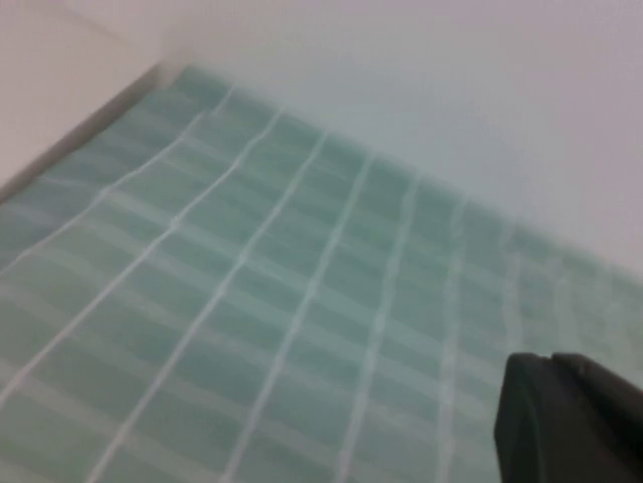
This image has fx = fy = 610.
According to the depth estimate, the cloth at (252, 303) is 31.9cm from the camera.
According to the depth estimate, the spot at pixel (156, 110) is 43.8cm from the camera.
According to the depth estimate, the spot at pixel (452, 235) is 42.9cm from the camera.
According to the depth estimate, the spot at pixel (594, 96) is 46.7cm from the camera.
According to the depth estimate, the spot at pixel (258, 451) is 25.6cm from the camera.
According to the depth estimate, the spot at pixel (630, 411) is 9.0cm from the camera.
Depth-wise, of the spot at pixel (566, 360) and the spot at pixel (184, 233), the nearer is the spot at pixel (566, 360).
